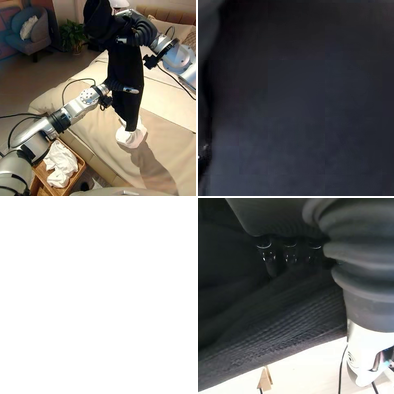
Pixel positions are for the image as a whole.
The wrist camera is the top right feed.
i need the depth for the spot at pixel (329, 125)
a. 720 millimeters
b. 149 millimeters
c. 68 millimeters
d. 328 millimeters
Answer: c.
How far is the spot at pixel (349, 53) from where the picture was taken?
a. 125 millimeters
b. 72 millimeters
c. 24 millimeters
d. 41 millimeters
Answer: b.
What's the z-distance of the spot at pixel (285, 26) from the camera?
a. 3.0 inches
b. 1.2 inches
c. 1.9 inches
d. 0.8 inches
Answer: a.
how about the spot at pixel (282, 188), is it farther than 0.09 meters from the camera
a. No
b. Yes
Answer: a.
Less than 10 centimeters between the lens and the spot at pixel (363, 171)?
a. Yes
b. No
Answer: a.
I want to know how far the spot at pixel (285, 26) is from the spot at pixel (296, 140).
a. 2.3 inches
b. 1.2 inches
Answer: b.
